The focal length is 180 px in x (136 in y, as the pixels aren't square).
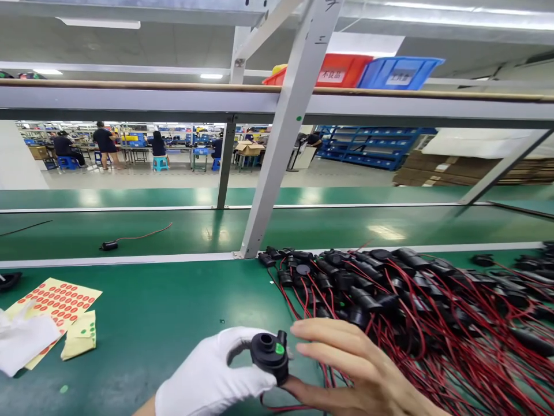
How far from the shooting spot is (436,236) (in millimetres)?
1837

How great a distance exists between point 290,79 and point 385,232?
2.038 meters

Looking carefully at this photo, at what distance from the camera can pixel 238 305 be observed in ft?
1.425

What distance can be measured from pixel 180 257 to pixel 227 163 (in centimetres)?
56.1

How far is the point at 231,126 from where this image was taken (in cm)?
72.0

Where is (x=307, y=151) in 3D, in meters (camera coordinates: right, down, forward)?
(0.756, -2.082, 5.997)

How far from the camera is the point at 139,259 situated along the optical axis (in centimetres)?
44.6

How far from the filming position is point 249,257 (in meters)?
0.602

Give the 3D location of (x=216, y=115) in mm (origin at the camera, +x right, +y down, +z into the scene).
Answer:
(-208, -455, 658)

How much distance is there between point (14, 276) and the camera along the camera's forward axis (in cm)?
23.4

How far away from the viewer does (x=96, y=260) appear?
1.249 ft

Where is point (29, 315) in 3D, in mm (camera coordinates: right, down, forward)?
(-487, 309, 207)

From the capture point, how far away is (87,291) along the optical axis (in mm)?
305

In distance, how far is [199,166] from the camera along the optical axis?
4639 millimetres
